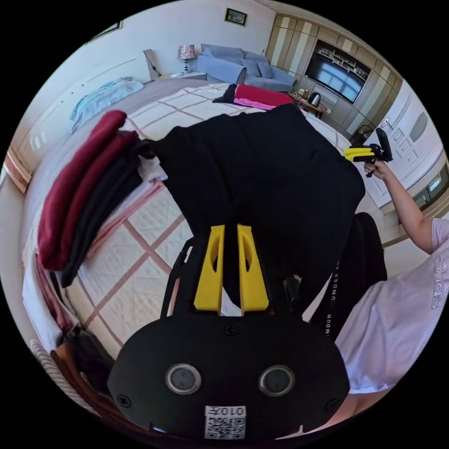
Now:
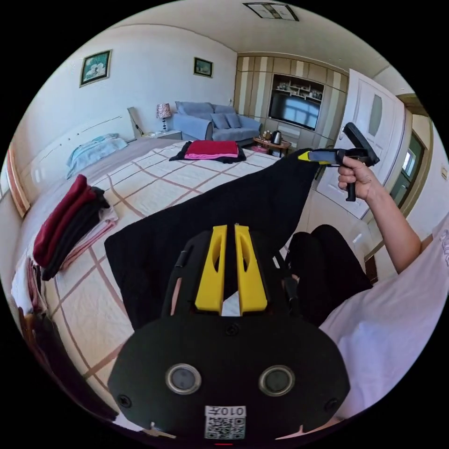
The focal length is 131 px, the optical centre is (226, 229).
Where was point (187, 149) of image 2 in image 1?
[234, 92]
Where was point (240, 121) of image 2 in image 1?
[272, 72]
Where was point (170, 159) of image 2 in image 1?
[213, 101]
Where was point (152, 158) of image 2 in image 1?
[186, 98]
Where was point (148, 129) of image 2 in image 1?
[167, 70]
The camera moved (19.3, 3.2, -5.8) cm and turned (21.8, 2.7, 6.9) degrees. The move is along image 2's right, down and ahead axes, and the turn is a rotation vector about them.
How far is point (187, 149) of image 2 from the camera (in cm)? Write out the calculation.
Match in image 1: (234, 92)
Lens distortion: too large to triangulate
Estimated depth ~ 72.1 cm
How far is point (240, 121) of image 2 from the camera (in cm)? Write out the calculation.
Match in image 1: (272, 72)
Lens distortion: too large to triangulate
Estimated depth ~ 280.9 cm
